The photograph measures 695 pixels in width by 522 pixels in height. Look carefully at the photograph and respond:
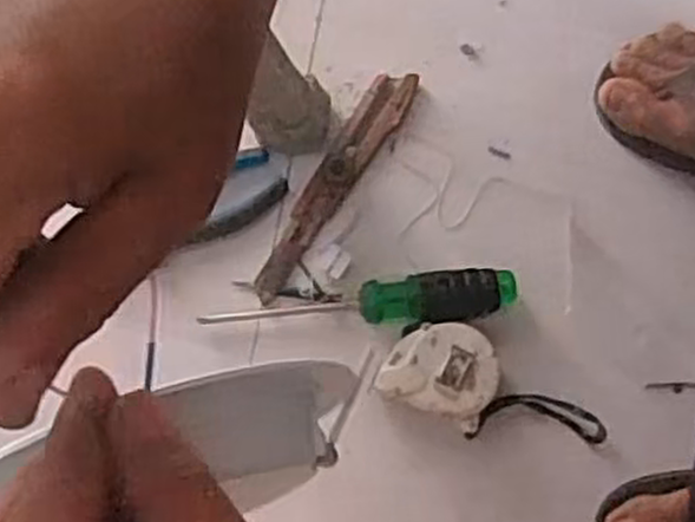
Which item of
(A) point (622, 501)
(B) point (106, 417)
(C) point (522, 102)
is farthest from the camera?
(C) point (522, 102)

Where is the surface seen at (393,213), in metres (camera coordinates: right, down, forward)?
(0.033, -0.034, 0.659)

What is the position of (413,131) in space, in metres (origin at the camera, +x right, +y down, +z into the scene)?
(0.048, -0.094, 0.667)

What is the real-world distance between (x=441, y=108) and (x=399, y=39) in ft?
0.197

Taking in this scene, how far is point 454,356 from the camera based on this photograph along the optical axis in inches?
23.96

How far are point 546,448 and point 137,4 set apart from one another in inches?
20.18

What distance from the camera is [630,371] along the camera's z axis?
63.9cm

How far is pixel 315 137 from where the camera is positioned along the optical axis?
66.2cm

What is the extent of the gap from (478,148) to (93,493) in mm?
495

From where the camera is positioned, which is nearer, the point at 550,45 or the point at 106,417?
the point at 106,417

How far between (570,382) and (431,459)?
4.32 inches

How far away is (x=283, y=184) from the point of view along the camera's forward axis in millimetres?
657

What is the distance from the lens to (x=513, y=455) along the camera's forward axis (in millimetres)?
637

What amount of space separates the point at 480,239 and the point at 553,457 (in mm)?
158

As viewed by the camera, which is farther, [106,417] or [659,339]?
[659,339]

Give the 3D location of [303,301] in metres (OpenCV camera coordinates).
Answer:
(-0.030, 0.028, 0.644)

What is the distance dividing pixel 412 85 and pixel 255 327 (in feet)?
0.686

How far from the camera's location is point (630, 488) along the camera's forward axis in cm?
62.8

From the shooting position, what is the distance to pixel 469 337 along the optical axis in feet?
2.003

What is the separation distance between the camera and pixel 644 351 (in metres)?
0.639

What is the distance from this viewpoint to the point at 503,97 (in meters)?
0.679

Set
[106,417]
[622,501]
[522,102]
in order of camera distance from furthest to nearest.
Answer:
[522,102], [622,501], [106,417]
